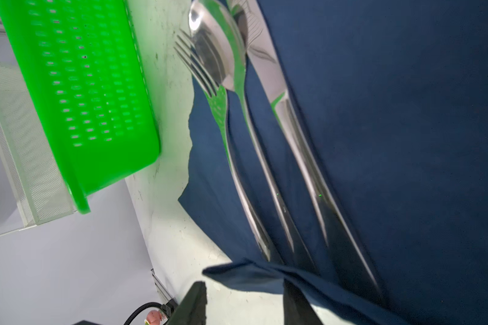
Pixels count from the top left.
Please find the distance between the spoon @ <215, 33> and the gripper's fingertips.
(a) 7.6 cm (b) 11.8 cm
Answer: b
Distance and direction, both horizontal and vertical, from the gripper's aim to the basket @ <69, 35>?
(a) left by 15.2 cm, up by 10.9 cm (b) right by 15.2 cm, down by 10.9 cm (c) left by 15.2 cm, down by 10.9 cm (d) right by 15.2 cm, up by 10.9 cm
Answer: a
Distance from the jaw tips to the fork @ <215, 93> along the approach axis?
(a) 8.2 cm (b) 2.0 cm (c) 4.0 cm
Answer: a
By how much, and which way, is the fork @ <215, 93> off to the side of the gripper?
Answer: left by 1.5 cm
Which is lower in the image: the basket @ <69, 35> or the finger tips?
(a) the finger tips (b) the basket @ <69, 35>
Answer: a
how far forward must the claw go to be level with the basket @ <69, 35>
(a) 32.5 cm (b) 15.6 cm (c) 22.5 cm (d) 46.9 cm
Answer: b
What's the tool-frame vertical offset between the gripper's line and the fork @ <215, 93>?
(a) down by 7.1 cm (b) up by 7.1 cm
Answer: b
